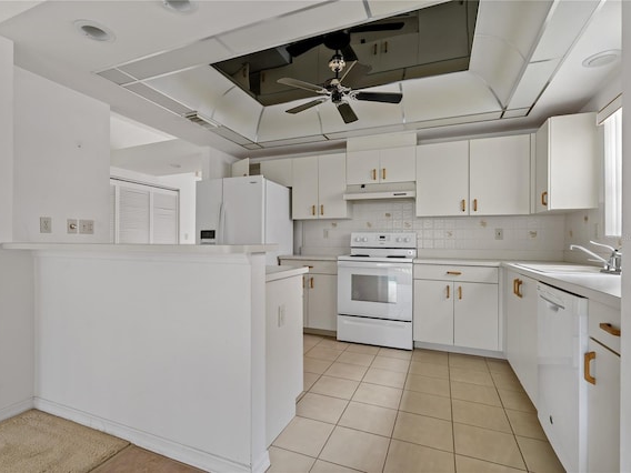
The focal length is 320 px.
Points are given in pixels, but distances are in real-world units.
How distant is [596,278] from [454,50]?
1913mm

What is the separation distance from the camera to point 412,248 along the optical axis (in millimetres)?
3608

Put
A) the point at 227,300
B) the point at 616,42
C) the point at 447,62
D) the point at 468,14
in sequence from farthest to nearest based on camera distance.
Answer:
the point at 447,62 > the point at 468,14 > the point at 616,42 > the point at 227,300

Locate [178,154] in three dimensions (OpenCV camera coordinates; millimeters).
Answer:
(-1916, -1136, 4358)

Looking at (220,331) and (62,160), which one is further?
(62,160)

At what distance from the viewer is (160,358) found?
1.58m

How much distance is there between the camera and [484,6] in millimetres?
1953

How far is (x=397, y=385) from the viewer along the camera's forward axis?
2.40m

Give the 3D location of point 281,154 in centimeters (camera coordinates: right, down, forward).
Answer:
(-47, -113, 438)

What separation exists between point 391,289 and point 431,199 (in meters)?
1.06

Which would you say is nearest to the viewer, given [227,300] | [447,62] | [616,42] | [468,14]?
[227,300]

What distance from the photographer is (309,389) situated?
233cm

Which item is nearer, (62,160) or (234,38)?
(234,38)

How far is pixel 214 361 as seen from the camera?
1465mm

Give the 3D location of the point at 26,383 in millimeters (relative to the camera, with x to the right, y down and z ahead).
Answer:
(-1839, 936, 1954)

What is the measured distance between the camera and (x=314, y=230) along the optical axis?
13.9 ft

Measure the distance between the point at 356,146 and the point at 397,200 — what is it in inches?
31.4

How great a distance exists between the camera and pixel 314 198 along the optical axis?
3.90 metres

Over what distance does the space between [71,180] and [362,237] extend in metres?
2.83

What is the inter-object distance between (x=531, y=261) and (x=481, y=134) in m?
1.45

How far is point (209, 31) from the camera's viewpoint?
1839 mm

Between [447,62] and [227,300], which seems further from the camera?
[447,62]

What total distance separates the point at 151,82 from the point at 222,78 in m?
0.67
